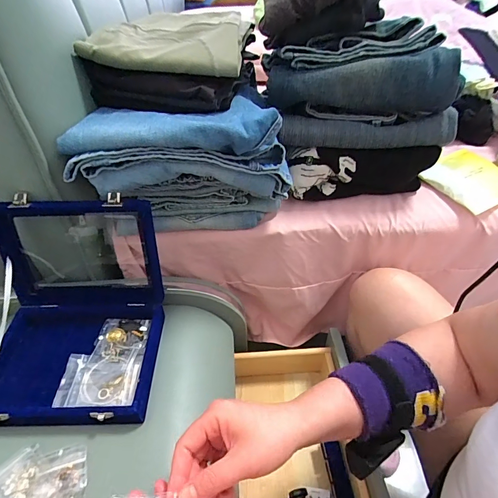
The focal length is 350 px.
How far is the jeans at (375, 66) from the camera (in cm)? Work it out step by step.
Edge pixels: (267, 81), (461, 61)
True size ≈ 27.8 cm
Size in the image = sqrt((461 - 267)^2 + (81 - 61)^2) = 195 px
Depth = focal length * true size / size in the image = 350 * 27.8 / 195 = 49.9 cm
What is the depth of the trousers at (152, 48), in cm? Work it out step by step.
Edge pixels: (73, 44), (245, 44)
True size ≈ 24.9 cm
Size in the image = 245 - 73 = 172 px
Depth = focal length * true size / size in the image = 350 * 24.9 / 172 = 50.7 cm
